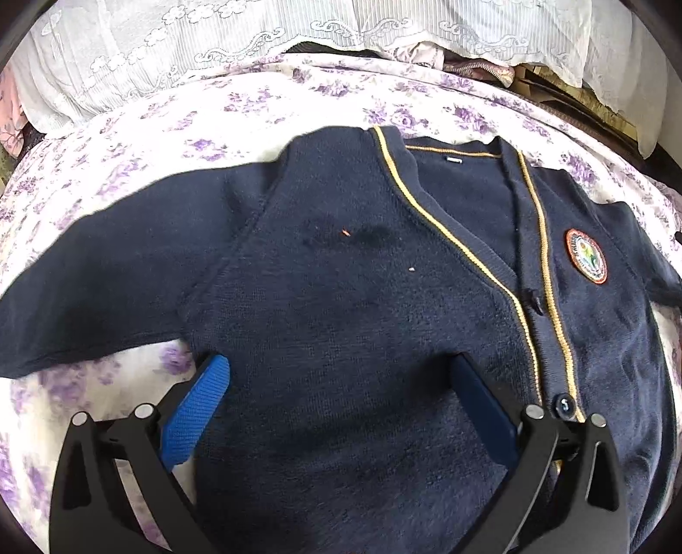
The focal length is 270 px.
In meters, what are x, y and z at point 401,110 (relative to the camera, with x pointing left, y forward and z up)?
(-0.063, 0.231, 0.173)

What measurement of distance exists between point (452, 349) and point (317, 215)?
96mm

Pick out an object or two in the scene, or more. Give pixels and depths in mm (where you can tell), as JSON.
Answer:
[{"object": "floral bed", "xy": [126, 140]}, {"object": "navy cardigan", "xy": [386, 278], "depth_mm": 118}]

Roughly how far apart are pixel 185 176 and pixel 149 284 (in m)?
0.095

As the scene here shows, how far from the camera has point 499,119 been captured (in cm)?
22.6

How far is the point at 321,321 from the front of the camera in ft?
0.344

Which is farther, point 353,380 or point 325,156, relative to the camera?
point 325,156

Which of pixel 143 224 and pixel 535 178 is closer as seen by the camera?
pixel 143 224

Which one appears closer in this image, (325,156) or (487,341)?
(487,341)

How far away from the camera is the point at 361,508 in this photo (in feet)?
0.219

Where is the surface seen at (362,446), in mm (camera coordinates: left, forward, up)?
(-8, 81, -60)

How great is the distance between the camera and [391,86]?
24.9cm

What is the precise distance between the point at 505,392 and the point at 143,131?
38.4 cm

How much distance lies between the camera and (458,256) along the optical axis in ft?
0.438

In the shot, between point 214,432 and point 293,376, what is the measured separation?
4.1 centimetres

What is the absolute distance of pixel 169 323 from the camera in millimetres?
103

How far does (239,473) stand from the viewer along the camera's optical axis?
73 millimetres

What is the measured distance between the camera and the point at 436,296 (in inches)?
4.54
